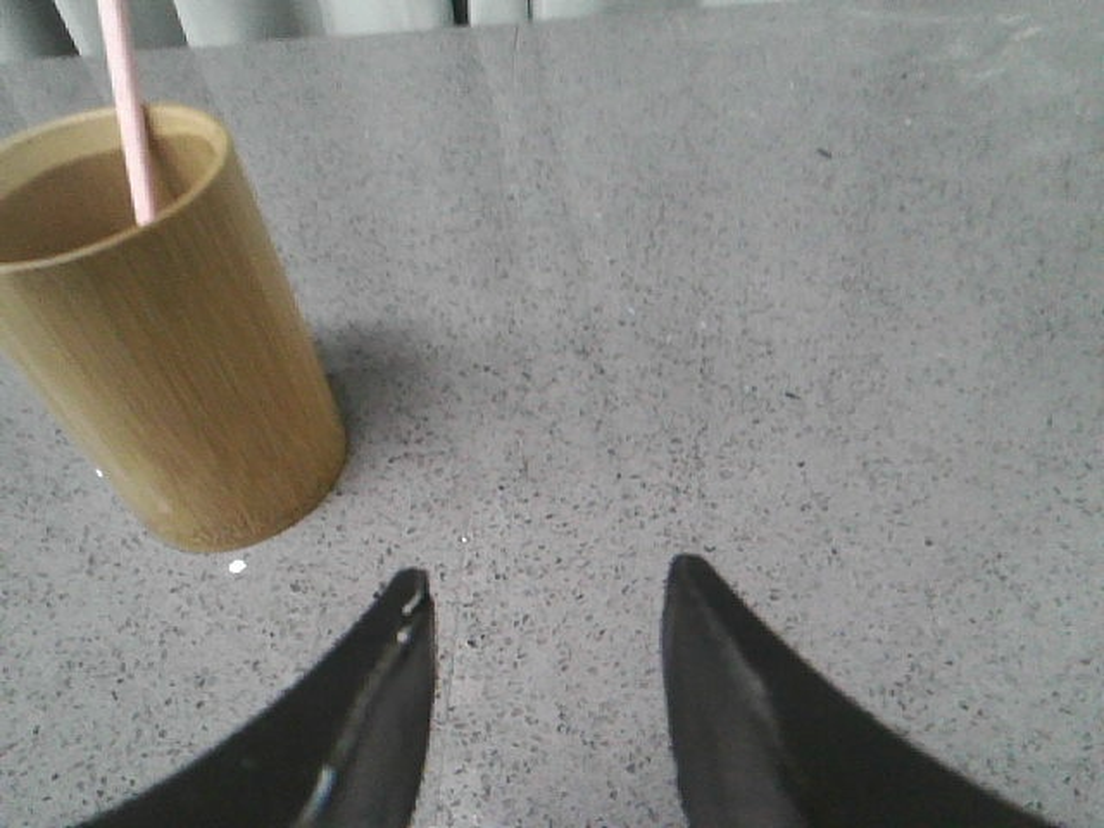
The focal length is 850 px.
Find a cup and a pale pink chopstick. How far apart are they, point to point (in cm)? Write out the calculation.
Cup: pixel (159, 335), depth ≈ 22.9 cm
Pale pink chopstick: pixel (140, 185), depth ≈ 25.9 cm
Gap in the image plane ≈ 5.1 cm
Depth gap = 25.9 - 22.9 = 3.0 cm
Total distance = √(gap in the image plane² + depth gap²) = √(5.1² + 3.0²) = 5.9 cm
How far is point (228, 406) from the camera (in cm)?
25.5
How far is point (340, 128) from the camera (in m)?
0.50
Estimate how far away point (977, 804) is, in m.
0.06
